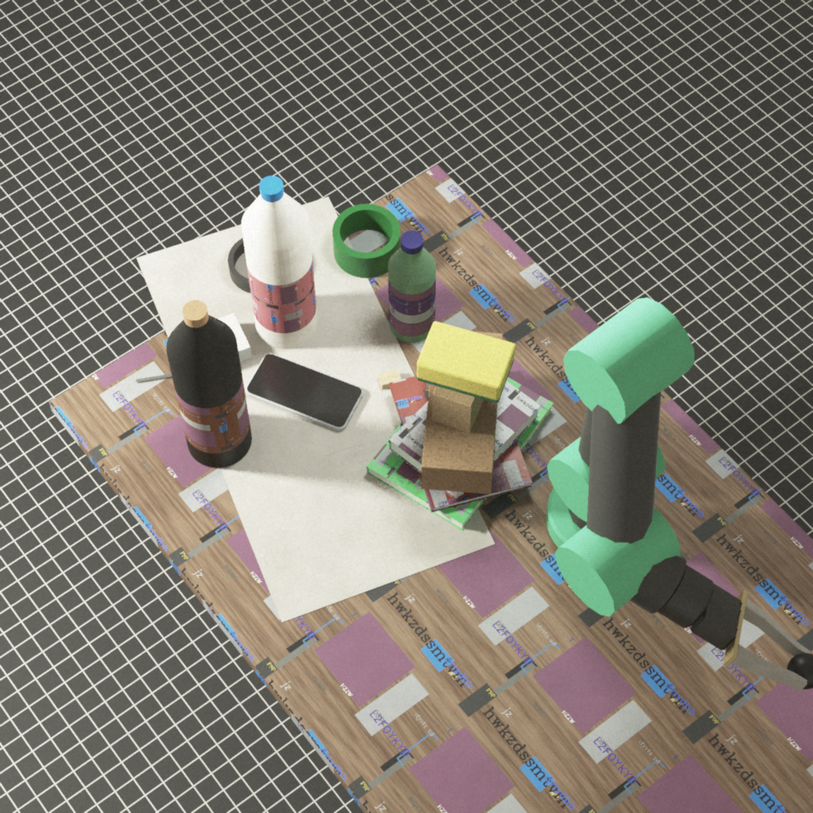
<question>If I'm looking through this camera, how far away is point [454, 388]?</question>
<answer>2.17 m</answer>
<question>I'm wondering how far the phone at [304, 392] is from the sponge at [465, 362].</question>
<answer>0.31 m</answer>
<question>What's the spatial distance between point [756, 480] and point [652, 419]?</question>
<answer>1.27 m</answer>
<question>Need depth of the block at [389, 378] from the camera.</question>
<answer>2.38 m</answer>
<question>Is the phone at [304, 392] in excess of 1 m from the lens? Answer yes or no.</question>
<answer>yes</answer>
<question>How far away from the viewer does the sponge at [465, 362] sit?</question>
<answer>2.15 m</answer>
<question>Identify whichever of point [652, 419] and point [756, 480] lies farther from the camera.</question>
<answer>point [756, 480]</answer>
